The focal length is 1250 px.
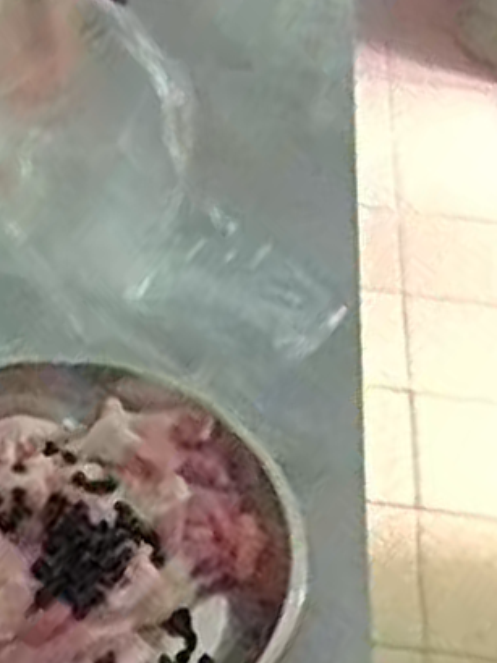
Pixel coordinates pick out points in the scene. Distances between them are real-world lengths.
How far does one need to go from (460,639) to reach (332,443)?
35.23 inches

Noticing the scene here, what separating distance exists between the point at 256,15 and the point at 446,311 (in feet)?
3.013

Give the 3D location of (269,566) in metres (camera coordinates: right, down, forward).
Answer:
(0.009, 0.112, 0.616)

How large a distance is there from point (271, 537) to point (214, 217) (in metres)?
0.260

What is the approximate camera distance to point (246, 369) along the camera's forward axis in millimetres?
684

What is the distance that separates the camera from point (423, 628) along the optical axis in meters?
1.501

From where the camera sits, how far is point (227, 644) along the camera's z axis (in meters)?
0.596

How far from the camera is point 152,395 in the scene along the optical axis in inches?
26.88

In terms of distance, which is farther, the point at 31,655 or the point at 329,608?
the point at 329,608

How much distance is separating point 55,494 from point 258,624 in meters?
0.113

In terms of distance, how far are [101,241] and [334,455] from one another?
0.557 feet

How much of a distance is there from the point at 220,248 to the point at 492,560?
2.912 feet

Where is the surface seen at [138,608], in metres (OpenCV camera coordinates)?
(-0.050, 0.125, 0.581)

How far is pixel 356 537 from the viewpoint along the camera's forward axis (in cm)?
65.5

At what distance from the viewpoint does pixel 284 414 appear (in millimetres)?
679

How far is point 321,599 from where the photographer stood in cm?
62.0

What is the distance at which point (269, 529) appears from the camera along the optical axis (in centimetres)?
62.5

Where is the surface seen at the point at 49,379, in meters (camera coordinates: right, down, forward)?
(-0.108, 0.026, 0.682)

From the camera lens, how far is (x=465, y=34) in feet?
8.063
